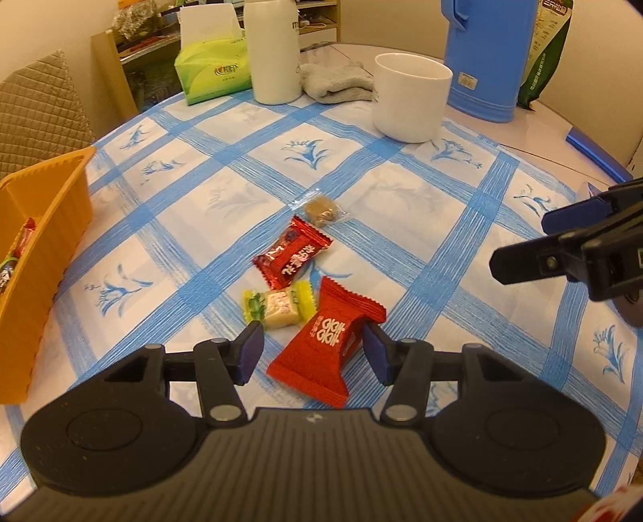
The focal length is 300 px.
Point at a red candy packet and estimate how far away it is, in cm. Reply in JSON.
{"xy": [309, 365], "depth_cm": 14.3}
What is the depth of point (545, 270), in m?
0.104
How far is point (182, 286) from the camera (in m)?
0.204
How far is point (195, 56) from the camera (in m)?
0.344
